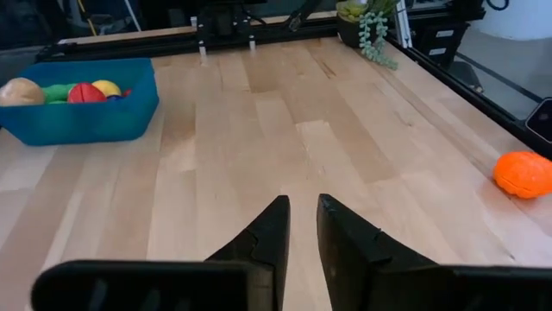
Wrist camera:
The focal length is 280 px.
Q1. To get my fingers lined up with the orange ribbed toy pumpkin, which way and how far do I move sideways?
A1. Right: 23.8 centimeters.

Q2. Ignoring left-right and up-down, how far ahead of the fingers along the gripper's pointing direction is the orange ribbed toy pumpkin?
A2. 16.4 centimeters.

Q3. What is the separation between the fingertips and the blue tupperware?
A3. 34.1 centimeters.

